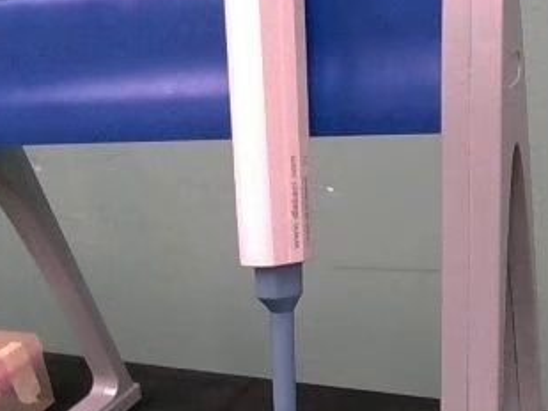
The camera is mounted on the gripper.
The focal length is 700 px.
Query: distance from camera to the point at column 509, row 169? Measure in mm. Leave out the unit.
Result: 250
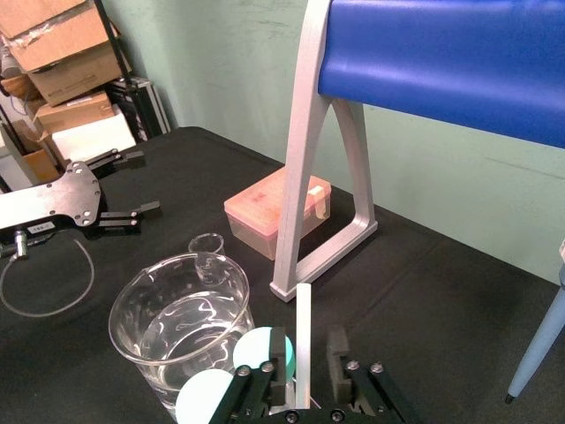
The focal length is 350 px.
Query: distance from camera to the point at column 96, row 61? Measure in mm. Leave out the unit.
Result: 1487
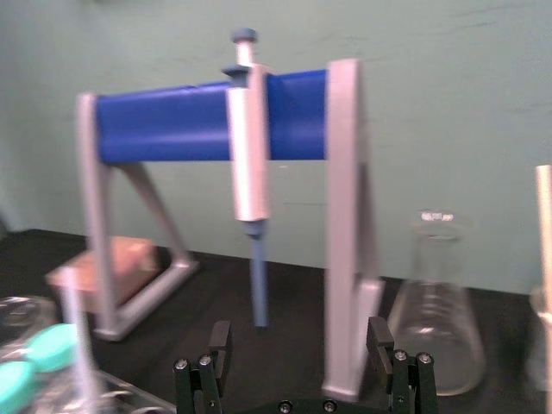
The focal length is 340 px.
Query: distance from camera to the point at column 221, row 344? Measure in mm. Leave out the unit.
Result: 160
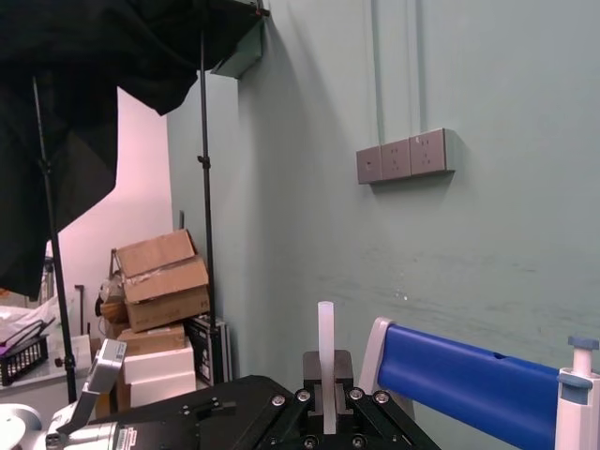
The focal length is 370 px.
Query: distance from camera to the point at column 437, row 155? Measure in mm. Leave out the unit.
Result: 757
